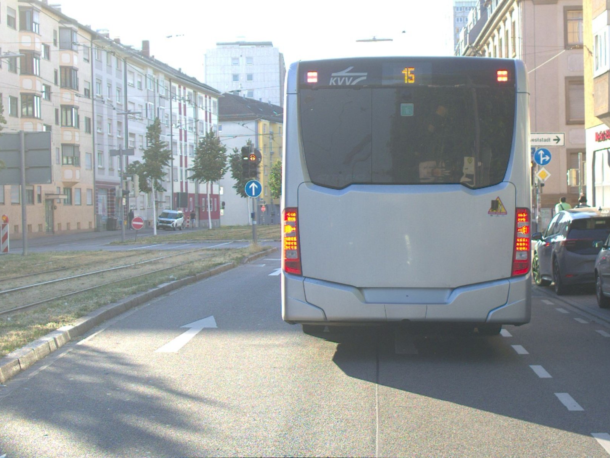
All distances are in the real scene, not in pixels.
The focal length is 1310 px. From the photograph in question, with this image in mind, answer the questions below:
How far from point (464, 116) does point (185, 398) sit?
4.11 meters

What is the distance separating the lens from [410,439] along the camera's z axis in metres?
8.88

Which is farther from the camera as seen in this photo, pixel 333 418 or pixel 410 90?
pixel 410 90

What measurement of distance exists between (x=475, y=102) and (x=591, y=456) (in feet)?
17.3

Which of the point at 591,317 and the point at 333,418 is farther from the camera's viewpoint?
the point at 591,317

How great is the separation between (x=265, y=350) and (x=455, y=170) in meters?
3.12

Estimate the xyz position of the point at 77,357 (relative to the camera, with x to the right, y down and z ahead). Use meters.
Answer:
(-2.43, 1.36, 13.87)

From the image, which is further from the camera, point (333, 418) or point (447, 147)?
point (447, 147)

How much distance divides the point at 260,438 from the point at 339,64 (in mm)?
5105

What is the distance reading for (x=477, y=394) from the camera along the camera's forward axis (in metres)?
11.1

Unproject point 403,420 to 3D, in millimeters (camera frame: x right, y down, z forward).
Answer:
(742, 1421, 9817)

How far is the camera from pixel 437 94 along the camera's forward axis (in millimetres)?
12854

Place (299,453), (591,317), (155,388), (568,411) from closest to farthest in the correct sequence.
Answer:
(299,453), (568,411), (155,388), (591,317)

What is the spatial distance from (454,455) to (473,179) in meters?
4.94

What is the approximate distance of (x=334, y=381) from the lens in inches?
474

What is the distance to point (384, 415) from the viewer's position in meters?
10.0

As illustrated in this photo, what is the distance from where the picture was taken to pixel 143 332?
16.7m

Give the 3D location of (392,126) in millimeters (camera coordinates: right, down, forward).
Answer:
(864, -1009, 12906)

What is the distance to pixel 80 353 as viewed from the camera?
46.7 feet

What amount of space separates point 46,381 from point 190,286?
13786mm

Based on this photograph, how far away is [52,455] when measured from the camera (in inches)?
326

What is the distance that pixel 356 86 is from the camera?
12.9m

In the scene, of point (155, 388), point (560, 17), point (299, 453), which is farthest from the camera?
point (560, 17)
